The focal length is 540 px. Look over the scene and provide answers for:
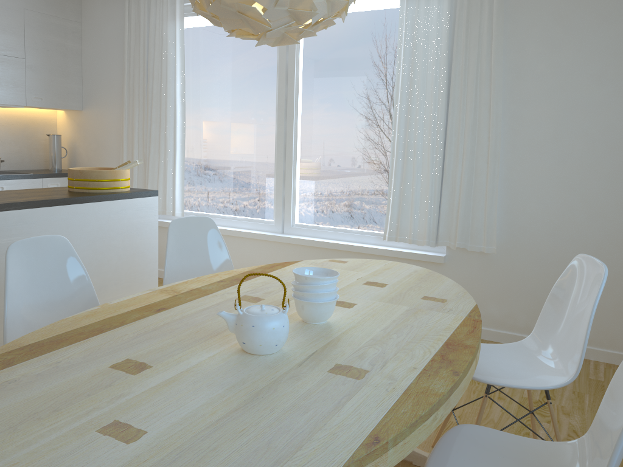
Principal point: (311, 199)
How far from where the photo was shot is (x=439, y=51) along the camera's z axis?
3592 mm

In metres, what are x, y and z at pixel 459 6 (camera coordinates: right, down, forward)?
(0.97, -1.26, 3.51)

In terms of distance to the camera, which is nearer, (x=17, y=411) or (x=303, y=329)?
(x=17, y=411)

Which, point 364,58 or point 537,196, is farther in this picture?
point 364,58

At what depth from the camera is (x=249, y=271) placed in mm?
2349

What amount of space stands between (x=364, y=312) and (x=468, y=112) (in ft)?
6.98

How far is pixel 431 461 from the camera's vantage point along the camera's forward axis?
4.62 ft

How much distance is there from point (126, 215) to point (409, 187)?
1882 millimetres

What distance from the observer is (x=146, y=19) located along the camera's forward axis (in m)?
4.80

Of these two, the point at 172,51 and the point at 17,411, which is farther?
the point at 172,51

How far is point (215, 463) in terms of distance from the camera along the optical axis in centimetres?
94

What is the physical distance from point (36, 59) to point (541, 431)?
4.90m

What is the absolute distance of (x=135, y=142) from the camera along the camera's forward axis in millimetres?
4937

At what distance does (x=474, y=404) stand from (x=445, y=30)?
2305 mm

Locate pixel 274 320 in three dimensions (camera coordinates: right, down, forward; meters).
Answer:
(-0.10, 0.32, 1.41)

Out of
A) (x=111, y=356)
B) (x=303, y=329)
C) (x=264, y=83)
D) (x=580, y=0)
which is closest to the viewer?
(x=111, y=356)

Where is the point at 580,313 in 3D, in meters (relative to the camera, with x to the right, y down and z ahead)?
(1.00, 0.42, 2.00)

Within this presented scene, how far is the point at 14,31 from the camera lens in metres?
4.69

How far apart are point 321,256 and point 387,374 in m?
2.88

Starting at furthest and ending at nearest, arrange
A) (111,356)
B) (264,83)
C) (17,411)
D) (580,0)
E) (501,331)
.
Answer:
(264,83) → (501,331) → (580,0) → (111,356) → (17,411)

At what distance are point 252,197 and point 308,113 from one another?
2.87 ft

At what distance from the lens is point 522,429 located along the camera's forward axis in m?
2.50

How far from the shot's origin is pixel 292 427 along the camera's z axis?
1.07m
